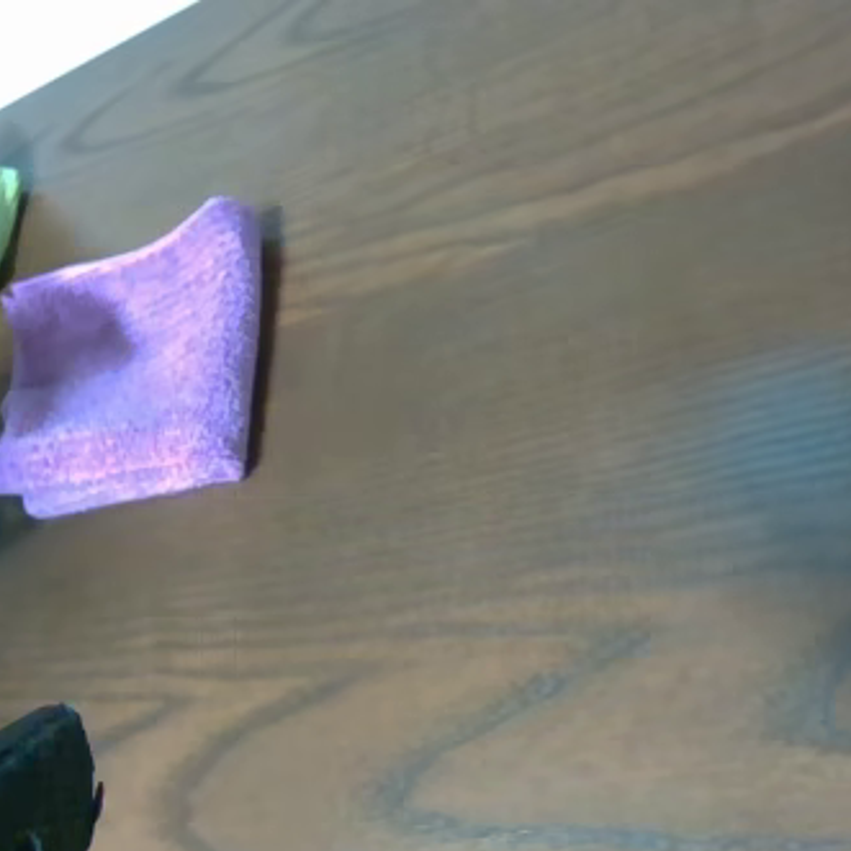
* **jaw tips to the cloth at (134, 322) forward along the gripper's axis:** 35.3 cm
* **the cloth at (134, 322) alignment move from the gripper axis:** Left: 18.2 cm, then down: 4.5 cm
